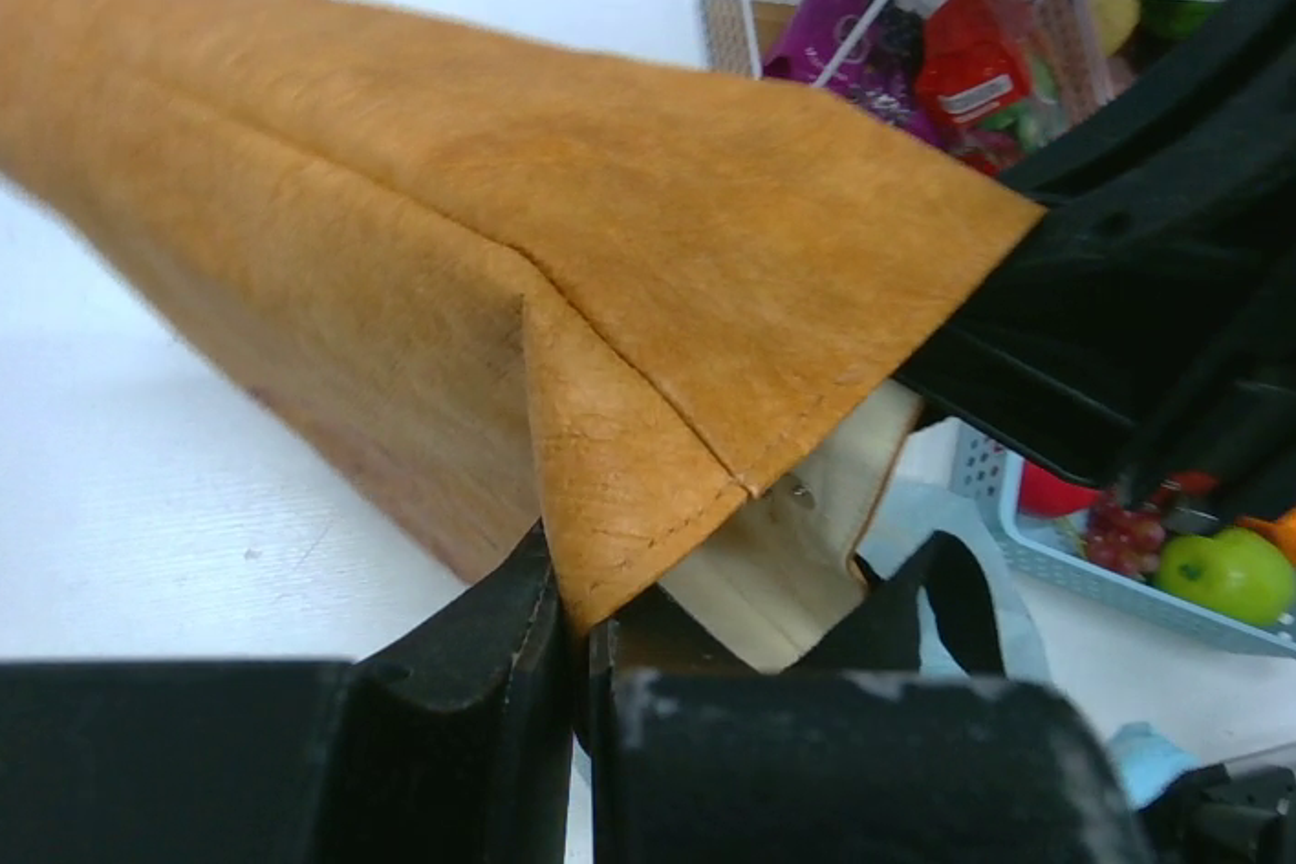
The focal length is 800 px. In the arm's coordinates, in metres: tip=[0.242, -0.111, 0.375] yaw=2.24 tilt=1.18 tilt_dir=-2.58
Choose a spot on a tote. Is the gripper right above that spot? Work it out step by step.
Tote: pixel (568, 273)
Spot straight below the gripper: (587, 524)
Error right in the picture ≈ -0.013 m
Error up in the picture ≈ 0.029 m
Picture right, in the arm's axes = (cos(yaw), sin(yaw)) = (cos(2.24), sin(2.24)) = (-0.620, 0.784)
Picture up, in the arm's axes = (-sin(yaw), cos(yaw)) = (-0.784, -0.620)
Move = error right * picture right + error up * picture up = -0.013 * (-0.620, 0.784) + 0.029 * (-0.784, -0.620) = (-0.015, -0.028) m
Target = tip + move = (0.242, -0.111) + (-0.015, -0.028) = (0.227, -0.139) m
Length of the move = sqrt((-0.015)^2 + (-0.028)^2) = 0.032 m
Lined up (within 0.02 m)? 0.032 >= 0.02, so no
